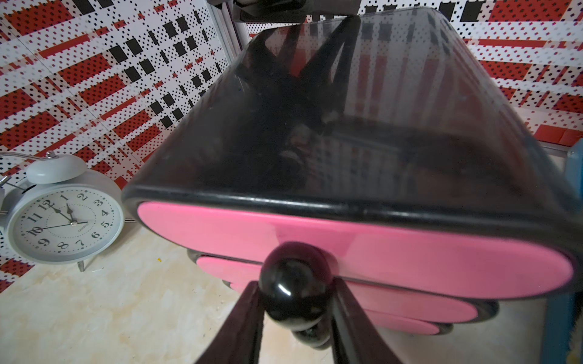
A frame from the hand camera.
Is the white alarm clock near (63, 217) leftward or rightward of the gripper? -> Left
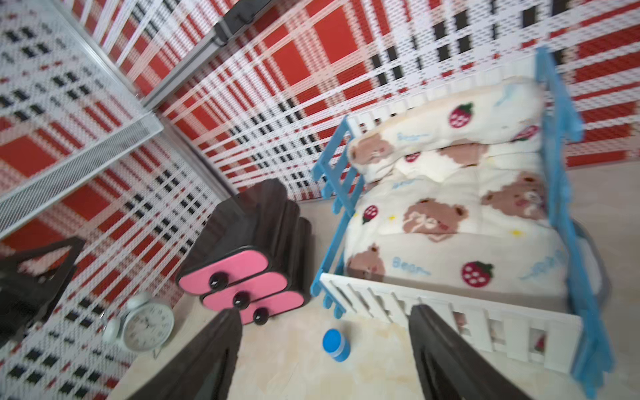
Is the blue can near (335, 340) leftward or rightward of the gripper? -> Right
